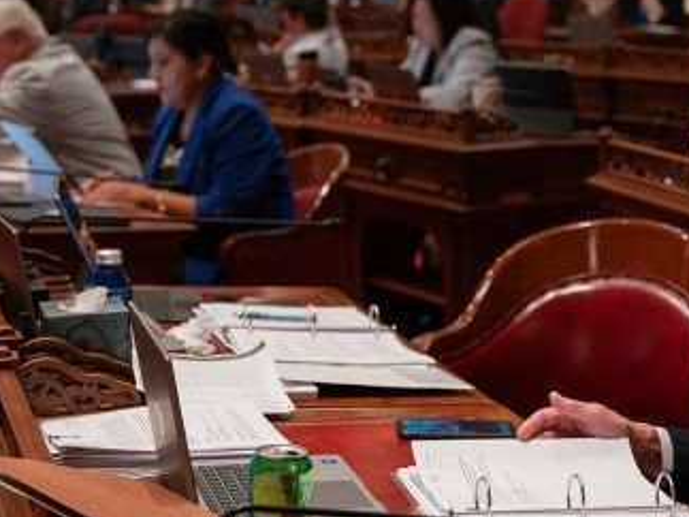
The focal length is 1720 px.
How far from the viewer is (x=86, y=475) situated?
1.70 metres

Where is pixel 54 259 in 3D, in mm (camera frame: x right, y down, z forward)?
(-519, 2, 3140)

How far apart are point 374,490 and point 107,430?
36cm

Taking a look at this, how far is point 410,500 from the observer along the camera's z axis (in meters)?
2.01

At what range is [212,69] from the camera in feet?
15.3

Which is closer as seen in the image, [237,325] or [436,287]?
[237,325]

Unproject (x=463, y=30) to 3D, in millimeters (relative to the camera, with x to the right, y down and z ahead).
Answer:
(450, -856, 6454)

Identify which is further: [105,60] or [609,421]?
[105,60]

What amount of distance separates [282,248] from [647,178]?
978 mm

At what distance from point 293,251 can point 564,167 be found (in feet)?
4.39

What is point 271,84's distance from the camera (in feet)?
22.3

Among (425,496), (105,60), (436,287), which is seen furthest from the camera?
(105,60)

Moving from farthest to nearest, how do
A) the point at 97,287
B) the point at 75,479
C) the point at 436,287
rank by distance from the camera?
the point at 436,287, the point at 97,287, the point at 75,479

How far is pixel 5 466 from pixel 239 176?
2846 mm

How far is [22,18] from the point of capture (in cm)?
511

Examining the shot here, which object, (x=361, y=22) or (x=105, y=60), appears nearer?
(x=105, y=60)

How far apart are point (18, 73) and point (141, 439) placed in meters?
2.92

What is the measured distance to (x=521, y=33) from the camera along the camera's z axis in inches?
356

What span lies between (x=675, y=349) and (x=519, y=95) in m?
3.12

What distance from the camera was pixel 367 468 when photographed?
2157 millimetres

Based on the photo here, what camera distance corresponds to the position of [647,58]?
25.2 feet

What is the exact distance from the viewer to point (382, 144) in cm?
585

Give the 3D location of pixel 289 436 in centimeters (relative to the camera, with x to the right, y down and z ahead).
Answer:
(-7, 24, 230)
